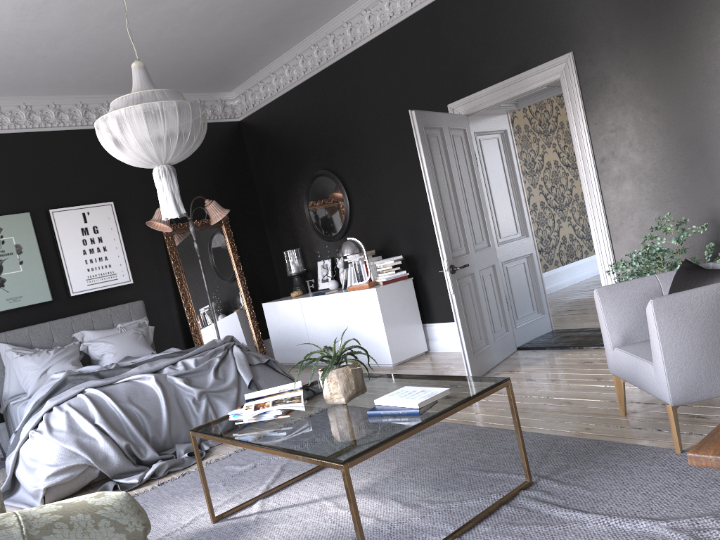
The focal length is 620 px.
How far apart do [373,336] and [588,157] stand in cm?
289

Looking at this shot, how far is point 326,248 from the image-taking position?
778 cm

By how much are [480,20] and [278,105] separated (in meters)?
3.42

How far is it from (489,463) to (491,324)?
2.48 m

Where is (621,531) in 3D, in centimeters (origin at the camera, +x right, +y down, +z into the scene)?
(106, 101, 253)

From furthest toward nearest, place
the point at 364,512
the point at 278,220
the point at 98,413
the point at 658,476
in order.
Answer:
the point at 278,220 > the point at 98,413 > the point at 364,512 > the point at 658,476

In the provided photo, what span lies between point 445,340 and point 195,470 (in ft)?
10.5

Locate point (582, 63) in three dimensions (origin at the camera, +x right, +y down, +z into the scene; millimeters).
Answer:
(1817, -1786, 5089)

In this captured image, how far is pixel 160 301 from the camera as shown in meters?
8.15

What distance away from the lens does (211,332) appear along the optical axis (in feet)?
27.5

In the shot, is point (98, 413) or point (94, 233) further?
point (94, 233)

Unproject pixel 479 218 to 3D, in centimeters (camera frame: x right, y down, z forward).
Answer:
(114, -61, 596)

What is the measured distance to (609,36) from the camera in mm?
4882

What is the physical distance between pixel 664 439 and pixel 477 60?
389 centimetres

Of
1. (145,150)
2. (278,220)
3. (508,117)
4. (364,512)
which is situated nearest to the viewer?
(364,512)

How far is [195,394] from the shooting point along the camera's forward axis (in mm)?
5343

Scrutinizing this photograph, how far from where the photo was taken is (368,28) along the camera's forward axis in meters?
6.73

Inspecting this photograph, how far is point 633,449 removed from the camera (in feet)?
10.8

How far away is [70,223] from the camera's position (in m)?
7.49

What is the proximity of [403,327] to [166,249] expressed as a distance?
348 centimetres

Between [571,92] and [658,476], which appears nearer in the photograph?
[658,476]

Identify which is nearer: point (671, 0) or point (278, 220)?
point (671, 0)

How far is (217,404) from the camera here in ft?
17.8
